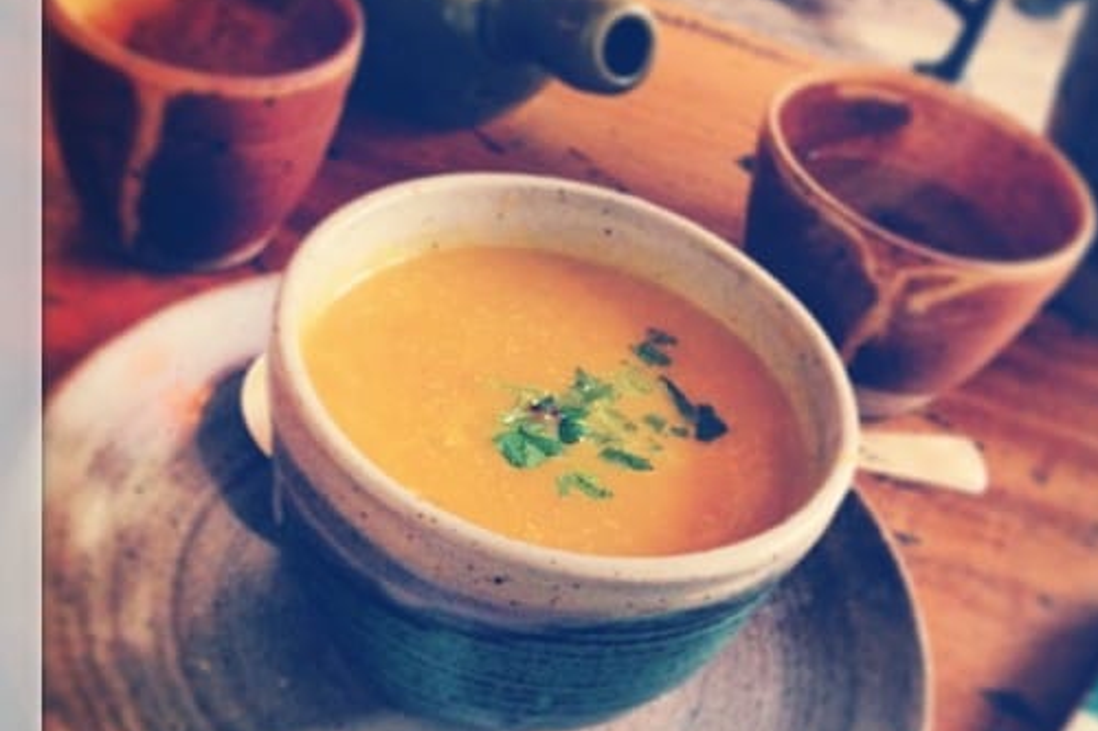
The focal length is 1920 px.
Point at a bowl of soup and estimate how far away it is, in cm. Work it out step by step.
Location: (545, 442)
Opposite edges: (269, 372), (831, 516)
Apparent size = sqrt((831 - 269)^2 + (516 - 372)^2) = 580 px
True size ≈ 14.5 cm
Distance = focal length * true size / apparent size = 1920 * 14.5 / 580 = 48.0 cm
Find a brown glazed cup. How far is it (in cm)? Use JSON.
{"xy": [194, 84], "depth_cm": 47.9}
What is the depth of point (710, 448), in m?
0.501
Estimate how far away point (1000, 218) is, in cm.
62.1
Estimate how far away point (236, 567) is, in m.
0.487
